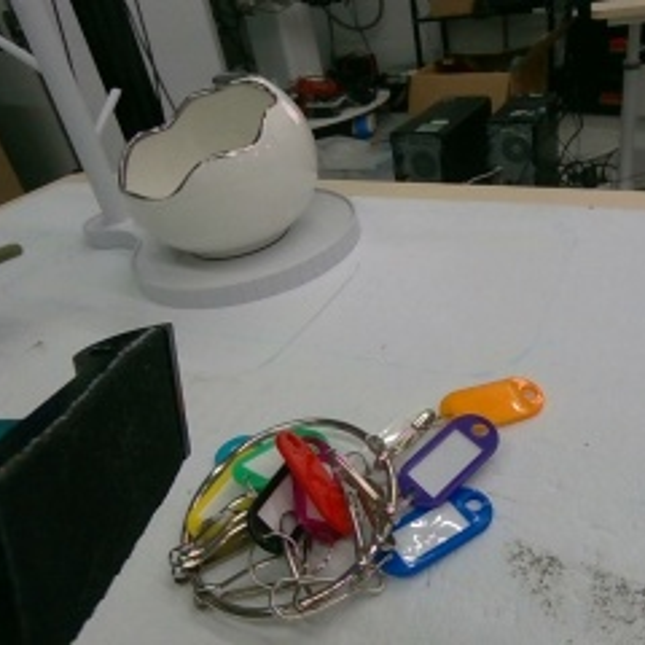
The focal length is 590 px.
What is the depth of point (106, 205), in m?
0.486
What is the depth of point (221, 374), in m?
0.312
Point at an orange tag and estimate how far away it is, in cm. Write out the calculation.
Location: (506, 399)
Edges: (446, 416), (540, 392)
Size in the image = sqrt((540 - 446)^2 + (416 - 392)^2) = 97 px
Real size ≈ 4.4 cm
Depth = focal length * real size / size in the image = 590 * 4.4 / 97 = 26.8 cm
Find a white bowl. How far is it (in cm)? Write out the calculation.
Location: (219, 178)
Edges: (148, 230), (302, 117)
Size in the image = sqrt((302 - 148)^2 + (230 - 117)^2) = 191 px
Real size ≈ 12.2 cm
Depth = focal length * real size / size in the image = 590 * 12.2 / 191 = 37.7 cm
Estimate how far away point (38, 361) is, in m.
0.351
